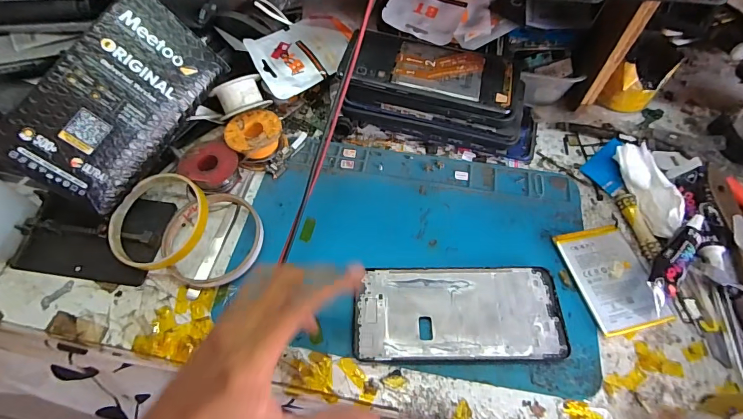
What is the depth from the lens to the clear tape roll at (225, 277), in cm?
33.0
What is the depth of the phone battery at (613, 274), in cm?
31.7
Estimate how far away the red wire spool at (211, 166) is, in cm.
36.4
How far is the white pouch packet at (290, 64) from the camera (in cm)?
38.8
